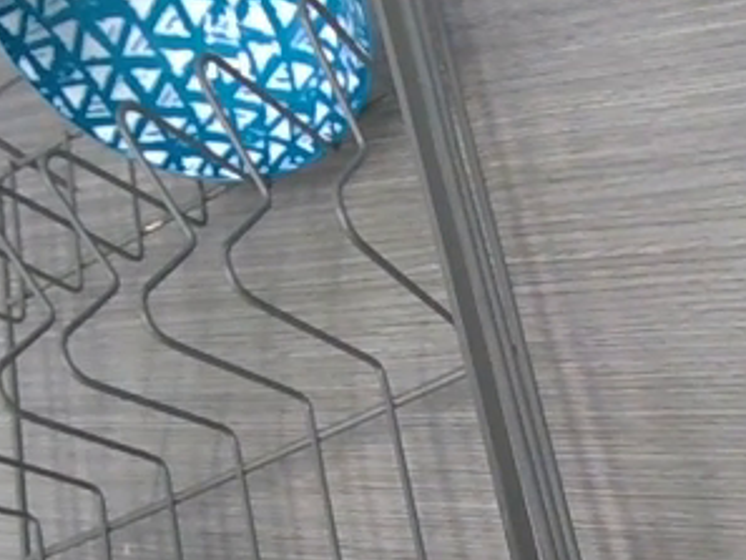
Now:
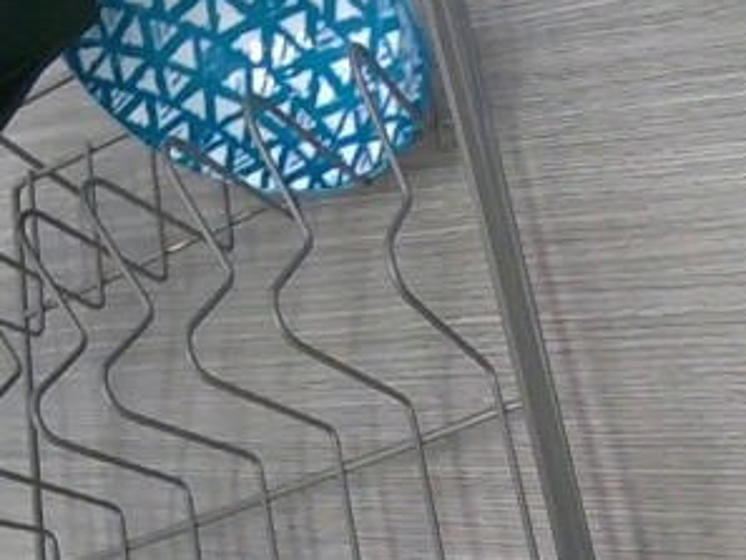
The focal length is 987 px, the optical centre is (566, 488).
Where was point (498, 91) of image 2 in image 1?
[498, 29]
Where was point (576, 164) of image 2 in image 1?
[576, 100]
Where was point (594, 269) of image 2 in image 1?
[592, 207]
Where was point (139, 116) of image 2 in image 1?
moved
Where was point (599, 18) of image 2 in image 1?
out of view
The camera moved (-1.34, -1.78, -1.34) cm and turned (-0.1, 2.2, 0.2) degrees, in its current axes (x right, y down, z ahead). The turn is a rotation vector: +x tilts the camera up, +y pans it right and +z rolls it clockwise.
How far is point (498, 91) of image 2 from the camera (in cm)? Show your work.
Match in image 1: (498, 29)
Lens distortion: small
Without the rotation = (498, 29) rotated by (0.1, -2.2, -0.2) degrees = (458, 26)
Shift in y = 26 - 91 = -65 px
Pixels from centre = 26 - 488 = -462 px
Depth = (focal length × move down - pixels from centre × move ahead) / shift = (987 × (-1.78) - (-462) × (-1.34)) / (-65) = (-1756.86 - 619.08) / (-65) = -2375.94 / (-65) = 36.6 cm
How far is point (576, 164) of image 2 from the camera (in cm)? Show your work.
Match in image 1: (576, 100)
Lens distortion: small
Without the rotation = (576, 100) rotated by (0.1, -2.2, -0.2) degrees = (537, 98)
Shift in y = 98 - 164 = -66 px
Pixels from centre = 98 - 488 = -390 px
Depth = (focal length × move down - pixels from centre × move ahead) / shift = (987 × (-1.78) - (-390) × (-1.34)) / (-66) = (-1756.86 - 522.6) / (-66) = -2279.46 / (-66) = 34.5 cm
